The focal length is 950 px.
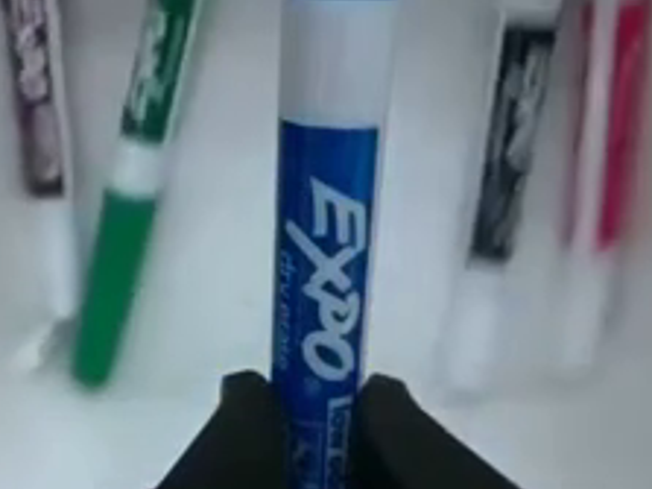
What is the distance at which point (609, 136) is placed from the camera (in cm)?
19.3

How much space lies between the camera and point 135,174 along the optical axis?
199 mm

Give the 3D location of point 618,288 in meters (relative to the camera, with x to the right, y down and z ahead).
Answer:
(0.063, 0.010, 0.211)

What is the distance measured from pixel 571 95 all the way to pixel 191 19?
0.078 m

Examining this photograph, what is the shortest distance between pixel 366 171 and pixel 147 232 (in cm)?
12.3

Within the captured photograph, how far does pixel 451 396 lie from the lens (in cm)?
22.1

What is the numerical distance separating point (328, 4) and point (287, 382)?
1.48 inches

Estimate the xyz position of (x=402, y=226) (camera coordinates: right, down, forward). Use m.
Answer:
(0.016, -0.004, 0.208)

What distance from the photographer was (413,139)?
0.201 m

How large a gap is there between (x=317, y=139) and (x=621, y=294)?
0.464 feet

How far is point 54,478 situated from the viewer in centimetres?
22.4

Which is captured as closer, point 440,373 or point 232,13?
point 232,13

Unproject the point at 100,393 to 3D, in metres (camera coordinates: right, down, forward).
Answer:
(-0.055, 0.036, 0.224)

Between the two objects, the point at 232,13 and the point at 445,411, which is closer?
the point at 232,13

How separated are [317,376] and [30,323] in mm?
136

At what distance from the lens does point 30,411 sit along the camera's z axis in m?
0.216

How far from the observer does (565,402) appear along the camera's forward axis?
0.221 meters

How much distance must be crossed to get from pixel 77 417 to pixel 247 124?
84 mm

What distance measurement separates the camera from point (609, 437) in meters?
0.224

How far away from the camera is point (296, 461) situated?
3.82 inches

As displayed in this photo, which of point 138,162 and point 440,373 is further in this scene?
point 440,373
